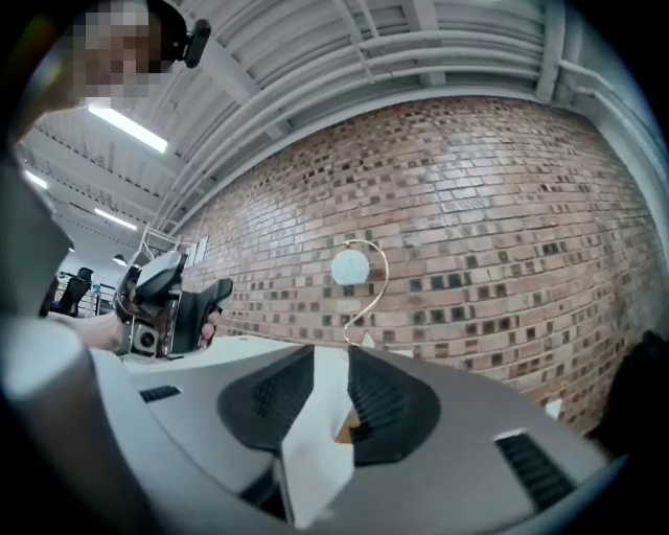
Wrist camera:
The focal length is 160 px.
Prompt: Determine whether the spot at <238, 296> is positioned farther from the camera than the spot at <390, 300>.
a. No b. Yes
Response: b.

Prompt: What depth would a depth sensor at the camera report for the spot at <359, 301>?
a. 107 cm b. 62 cm
Response: b.

Prompt: Can you see whether the spot at <275, 142> or the spot at <275, 399> is farther from the camera?
a. the spot at <275, 399> b. the spot at <275, 142>
Response: b.

Prompt: For my depth test, please say which of the spot at <199, 333> and the spot at <443, 219> is the farther object.
a. the spot at <199, 333> b. the spot at <443, 219>
Response: b.

Prompt: What is the distance between the spot at <390, 300> and the spot at <275, 142>, measured point to point?
a. 95 cm b. 719 cm c. 366 cm d. 187 cm
Response: d.

Prompt: How distant is the spot at <238, 296> from the spot at <199, 333>?
a. 141 cm b. 60 cm c. 92 cm d. 217 cm
Response: c.

